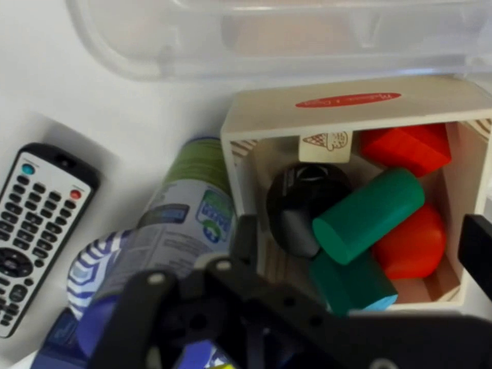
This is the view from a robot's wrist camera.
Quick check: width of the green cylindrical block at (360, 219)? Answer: 27 millimeters.
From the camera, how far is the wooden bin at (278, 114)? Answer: 187 millimeters.
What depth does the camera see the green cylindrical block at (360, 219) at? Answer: 195 millimeters.
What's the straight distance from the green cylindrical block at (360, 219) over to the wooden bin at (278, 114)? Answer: 68 millimeters.
